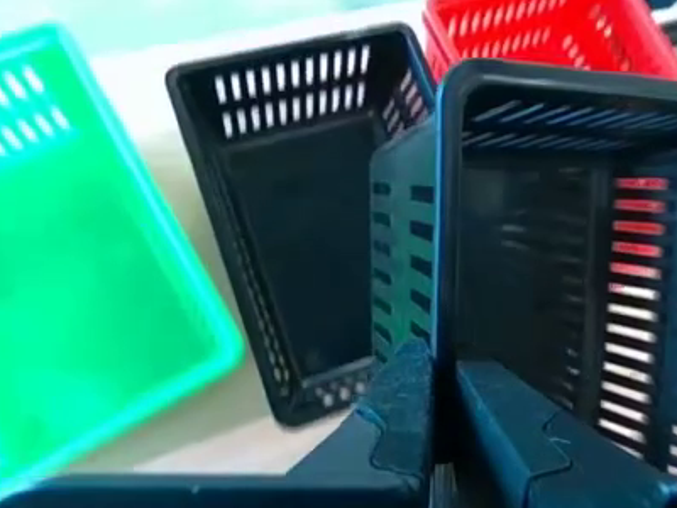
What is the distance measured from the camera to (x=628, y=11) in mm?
280

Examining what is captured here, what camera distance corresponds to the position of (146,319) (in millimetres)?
256

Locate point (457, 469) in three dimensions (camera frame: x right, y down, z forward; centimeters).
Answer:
(2.0, 3.6, 8.7)

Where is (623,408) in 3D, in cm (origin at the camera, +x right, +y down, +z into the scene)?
(9.4, 5.1, 17.0)

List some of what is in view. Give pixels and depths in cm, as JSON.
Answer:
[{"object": "held basket", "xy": [596, 285], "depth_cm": 17.7}]

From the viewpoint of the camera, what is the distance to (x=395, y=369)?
0.290 feet

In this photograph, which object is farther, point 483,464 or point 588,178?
point 588,178

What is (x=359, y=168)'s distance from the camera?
0.966ft

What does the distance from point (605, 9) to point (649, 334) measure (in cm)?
20.9

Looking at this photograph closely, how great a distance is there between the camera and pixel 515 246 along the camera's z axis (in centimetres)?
17.3

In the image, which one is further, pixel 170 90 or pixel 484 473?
pixel 170 90

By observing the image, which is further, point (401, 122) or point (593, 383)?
point (401, 122)

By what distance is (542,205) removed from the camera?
6.87 inches

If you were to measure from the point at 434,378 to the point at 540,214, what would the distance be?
0.347ft

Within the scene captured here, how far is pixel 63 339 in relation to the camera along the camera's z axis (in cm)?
25.0

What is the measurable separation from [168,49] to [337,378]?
0.200 m

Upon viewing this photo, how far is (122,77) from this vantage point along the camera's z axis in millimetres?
301

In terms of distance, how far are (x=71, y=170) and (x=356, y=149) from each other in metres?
0.137
